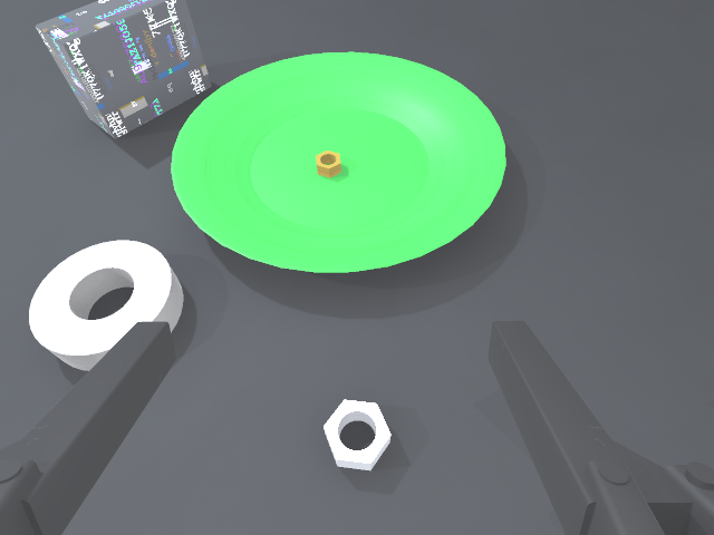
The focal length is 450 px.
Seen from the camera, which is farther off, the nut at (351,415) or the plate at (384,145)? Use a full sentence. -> When the nut at (351,415) and the plate at (384,145) are compared by camera distance, the farther is the plate.
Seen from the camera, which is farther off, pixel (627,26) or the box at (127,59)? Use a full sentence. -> When pixel (627,26) and the box at (127,59) are compared by camera distance, the farther is pixel (627,26).
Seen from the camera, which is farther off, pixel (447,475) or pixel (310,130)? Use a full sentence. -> When pixel (447,475) and pixel (310,130) are compared by camera distance, the farther is pixel (310,130).
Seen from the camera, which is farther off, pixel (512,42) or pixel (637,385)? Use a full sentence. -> When pixel (512,42) and pixel (637,385) are compared by camera distance, the farther is pixel (512,42).
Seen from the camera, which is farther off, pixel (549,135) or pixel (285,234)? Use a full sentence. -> When pixel (549,135) and pixel (285,234) are compared by camera distance, the farther is pixel (549,135).
